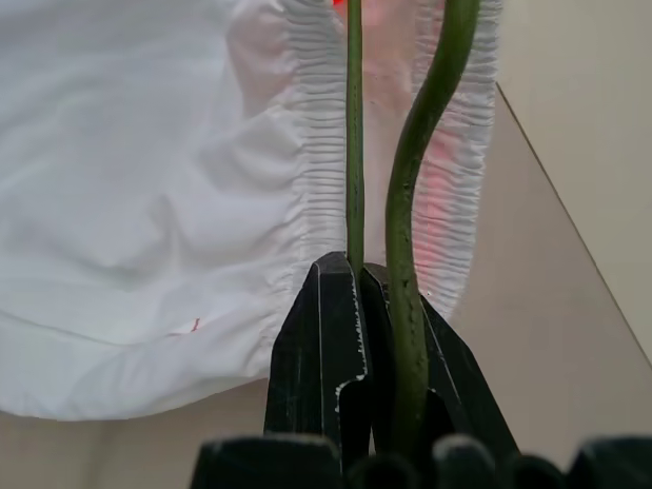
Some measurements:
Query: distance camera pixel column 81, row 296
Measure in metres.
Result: 0.193 metres
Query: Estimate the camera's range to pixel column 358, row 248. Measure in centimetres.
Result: 8.7 centimetres
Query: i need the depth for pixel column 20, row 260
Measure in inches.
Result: 7.5 inches
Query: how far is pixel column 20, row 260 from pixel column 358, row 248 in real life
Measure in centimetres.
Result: 18.2 centimetres
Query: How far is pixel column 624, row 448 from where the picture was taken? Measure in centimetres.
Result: 5.0 centimetres
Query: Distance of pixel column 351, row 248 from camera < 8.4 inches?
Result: yes
